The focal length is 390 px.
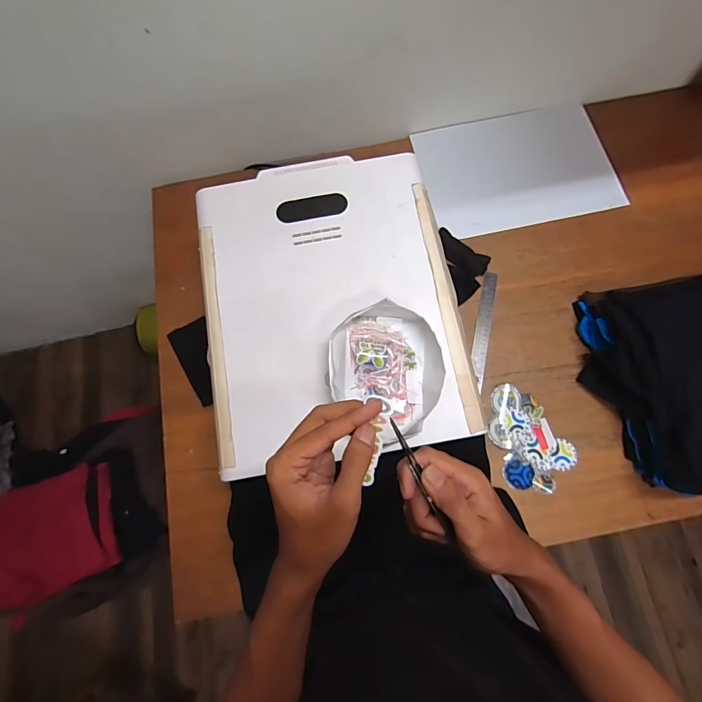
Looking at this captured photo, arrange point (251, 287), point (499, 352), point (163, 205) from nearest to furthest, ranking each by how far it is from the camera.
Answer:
1. point (251, 287)
2. point (499, 352)
3. point (163, 205)

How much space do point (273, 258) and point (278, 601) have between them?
511 millimetres

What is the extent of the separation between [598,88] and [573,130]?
0.130 meters

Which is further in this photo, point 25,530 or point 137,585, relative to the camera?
point 137,585

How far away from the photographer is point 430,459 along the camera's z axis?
1.061ft

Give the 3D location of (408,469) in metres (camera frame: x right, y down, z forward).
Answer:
(0.048, 0.099, 0.322)

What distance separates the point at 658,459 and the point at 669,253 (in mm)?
442

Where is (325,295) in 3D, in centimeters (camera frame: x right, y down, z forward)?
(-4.2, -9.1, 63.3)

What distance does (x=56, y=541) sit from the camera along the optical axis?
31.82 inches

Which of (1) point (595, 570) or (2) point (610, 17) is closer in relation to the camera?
(2) point (610, 17)

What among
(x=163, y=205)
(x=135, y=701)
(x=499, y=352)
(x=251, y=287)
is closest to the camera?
(x=251, y=287)

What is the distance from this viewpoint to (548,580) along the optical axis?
0.322m

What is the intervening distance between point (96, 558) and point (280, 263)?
0.725 meters

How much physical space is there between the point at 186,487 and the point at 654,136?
49.69 inches

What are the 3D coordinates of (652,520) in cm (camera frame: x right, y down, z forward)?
(52.7, 29.6, 67.6)

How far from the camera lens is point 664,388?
621 mm

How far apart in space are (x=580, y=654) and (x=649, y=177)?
1007mm

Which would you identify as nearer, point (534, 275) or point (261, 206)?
point (261, 206)

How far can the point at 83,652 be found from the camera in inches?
50.18

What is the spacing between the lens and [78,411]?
160.6 cm

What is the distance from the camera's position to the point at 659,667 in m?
1.298

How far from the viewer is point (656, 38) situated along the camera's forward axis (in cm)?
82.7

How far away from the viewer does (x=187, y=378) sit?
775 millimetres
